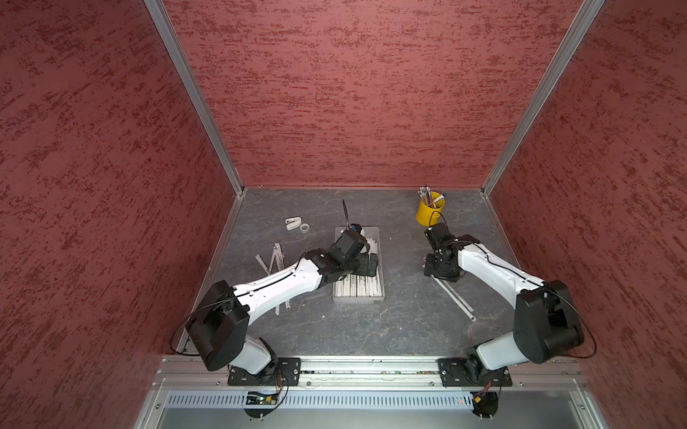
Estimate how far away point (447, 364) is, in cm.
76.3
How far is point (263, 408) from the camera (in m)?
0.717
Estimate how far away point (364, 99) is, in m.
0.926
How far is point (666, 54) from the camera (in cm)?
55.8
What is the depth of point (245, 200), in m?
1.201
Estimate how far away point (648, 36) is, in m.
0.594
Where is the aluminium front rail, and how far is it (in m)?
(556, 371), 0.775 m
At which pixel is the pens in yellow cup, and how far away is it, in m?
(424, 192), 0.977 m
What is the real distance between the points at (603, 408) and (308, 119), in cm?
125.8
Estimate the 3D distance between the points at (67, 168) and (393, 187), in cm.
108.0
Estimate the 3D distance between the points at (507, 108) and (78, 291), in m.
1.337
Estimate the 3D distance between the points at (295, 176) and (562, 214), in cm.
103.3
